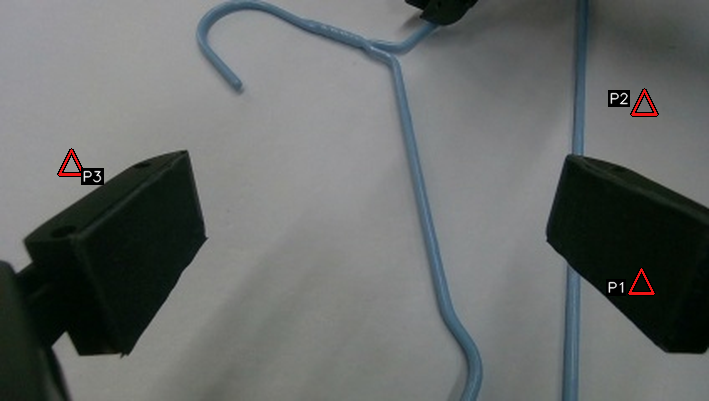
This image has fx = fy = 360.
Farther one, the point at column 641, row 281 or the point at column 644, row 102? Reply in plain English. Farther: the point at column 644, row 102
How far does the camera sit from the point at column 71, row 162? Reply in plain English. That's 14.4 centimeters.
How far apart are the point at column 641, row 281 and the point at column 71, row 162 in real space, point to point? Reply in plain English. Close to 18.6 centimeters.
